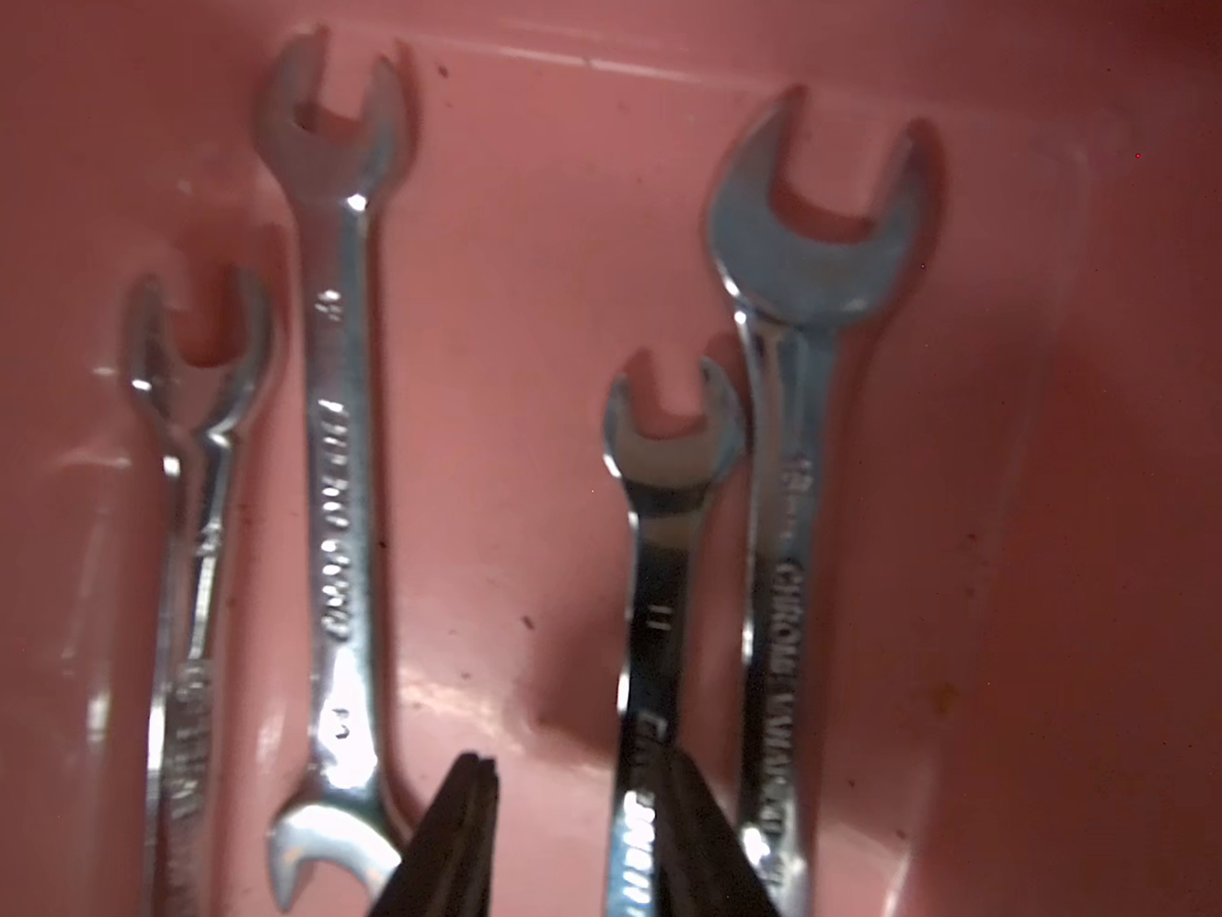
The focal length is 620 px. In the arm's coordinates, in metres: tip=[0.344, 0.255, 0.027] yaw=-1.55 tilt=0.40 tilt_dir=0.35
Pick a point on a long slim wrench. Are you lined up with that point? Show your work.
Long slim wrench: at (670, 474)
Spot straight below the gripper: (572, 727)
Gap right in the image ≈ 0.017 m
Gap up in the image ≈ 0.045 m
Image right, in the arm's axes = (cos(yaw), sin(yaw)) = (cos(-1.55), sin(-1.55)) = (0.021, -1.000)
Image up, in the arm's axes = (-sin(yaw), cos(yaw)) = (1.000, 0.021)
Move = gap right × image right + gap up × image up = 0.017 × (0.021, -1.000) + 0.045 × (1.000, 0.021) = (0.045, -0.016) m
New position = tip + move = (0.344, 0.255) + (0.045, -0.016) = (0.389, 0.239) m
Length of the move = √(0.045² + (-0.016)²) = 0.048 m
Lined up (within 0.02 m)? 0.048 ≥ 0.02, so no
